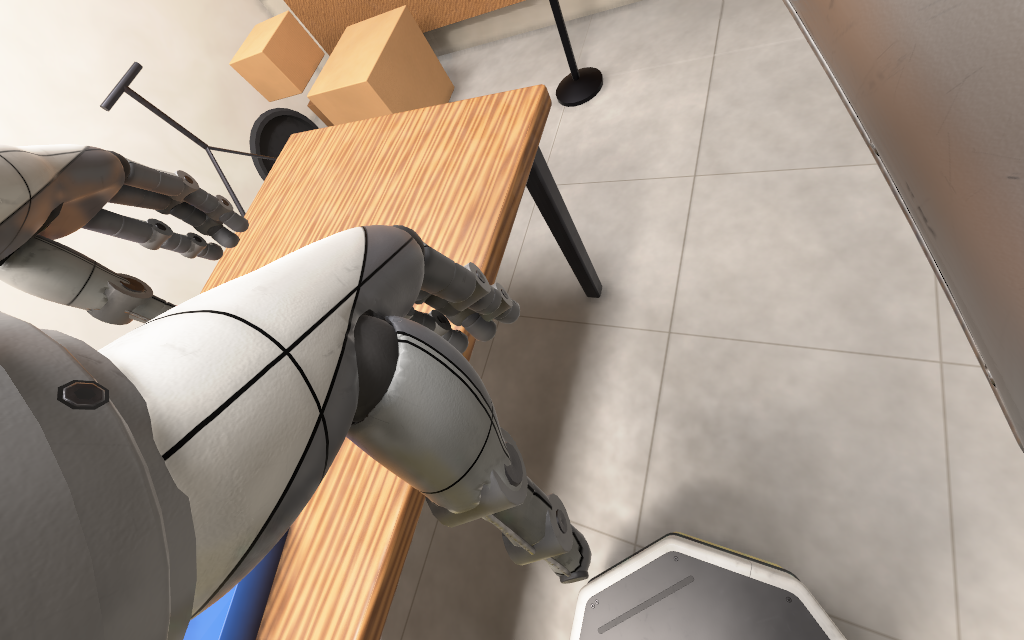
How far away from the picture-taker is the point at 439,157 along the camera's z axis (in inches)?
31.09

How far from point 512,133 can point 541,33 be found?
1840 mm

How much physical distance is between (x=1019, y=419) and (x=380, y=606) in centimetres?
60.8

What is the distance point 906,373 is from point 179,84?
3.336 metres

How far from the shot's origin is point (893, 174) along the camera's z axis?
7.0 centimetres

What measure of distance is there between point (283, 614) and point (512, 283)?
3.855 feet

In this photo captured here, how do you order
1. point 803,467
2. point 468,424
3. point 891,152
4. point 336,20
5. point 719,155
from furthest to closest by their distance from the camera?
point 336,20 > point 719,155 > point 803,467 > point 468,424 > point 891,152

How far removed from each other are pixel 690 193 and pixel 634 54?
33.35 inches

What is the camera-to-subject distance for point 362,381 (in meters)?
0.080

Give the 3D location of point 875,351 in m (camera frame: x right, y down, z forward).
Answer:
(0.907, 0.079, 0.981)

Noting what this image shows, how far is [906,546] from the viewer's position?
32.60 inches

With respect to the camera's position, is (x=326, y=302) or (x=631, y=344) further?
(x=631, y=344)

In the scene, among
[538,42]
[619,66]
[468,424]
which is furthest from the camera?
[538,42]

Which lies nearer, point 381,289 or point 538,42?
point 381,289

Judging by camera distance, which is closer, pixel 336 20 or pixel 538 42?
pixel 538 42

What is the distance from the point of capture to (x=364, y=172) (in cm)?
88.2

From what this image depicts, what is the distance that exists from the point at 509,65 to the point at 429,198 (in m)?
1.786

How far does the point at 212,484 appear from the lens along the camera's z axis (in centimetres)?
5.0

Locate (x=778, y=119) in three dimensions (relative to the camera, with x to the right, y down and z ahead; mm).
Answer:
(910, -685, 1343)

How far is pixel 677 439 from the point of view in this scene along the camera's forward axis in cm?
108.1

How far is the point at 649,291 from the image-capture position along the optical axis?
1285 mm

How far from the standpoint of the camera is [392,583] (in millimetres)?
512

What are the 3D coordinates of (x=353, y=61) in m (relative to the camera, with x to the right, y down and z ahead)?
(-0.751, -1.224, 1.862)
